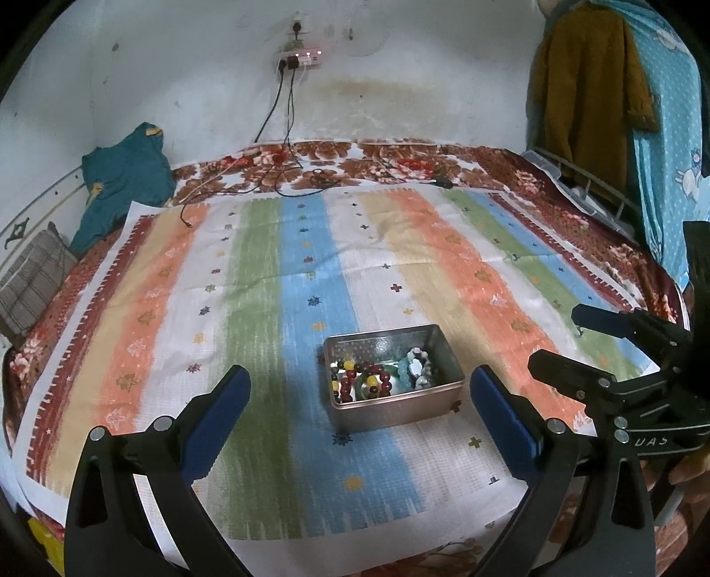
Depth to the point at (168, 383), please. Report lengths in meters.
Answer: 0.294 meters, roughly.
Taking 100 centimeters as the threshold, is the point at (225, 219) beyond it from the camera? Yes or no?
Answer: No.
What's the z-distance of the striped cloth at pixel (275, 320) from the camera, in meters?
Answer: It's roughly 0.403 meters from the lens.
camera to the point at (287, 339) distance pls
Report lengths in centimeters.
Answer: The point at (287, 339) sits about 37.7 centimeters away.
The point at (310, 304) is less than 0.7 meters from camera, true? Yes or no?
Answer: Yes.
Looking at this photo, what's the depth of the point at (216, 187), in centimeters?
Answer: That's 78.6 centimeters.
